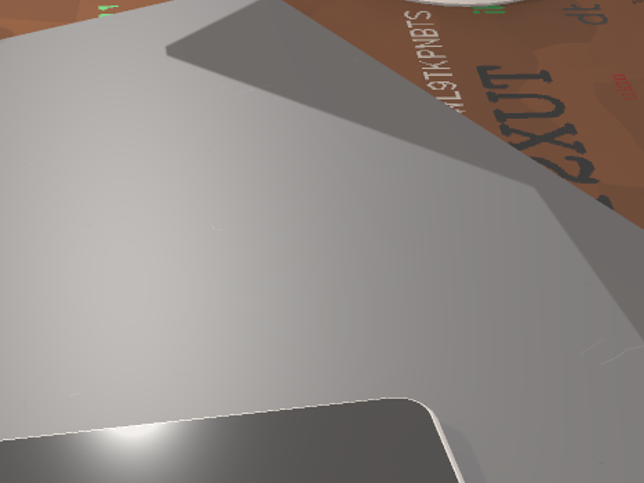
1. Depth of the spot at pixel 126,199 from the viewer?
19.3 inches
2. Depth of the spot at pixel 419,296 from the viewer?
17.6 inches
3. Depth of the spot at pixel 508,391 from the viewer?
16.2 inches
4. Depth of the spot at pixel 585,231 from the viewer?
18.9 inches
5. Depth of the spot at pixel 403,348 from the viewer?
16.8 inches
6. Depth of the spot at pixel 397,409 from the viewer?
15.3 inches
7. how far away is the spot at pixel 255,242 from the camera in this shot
18.5 inches
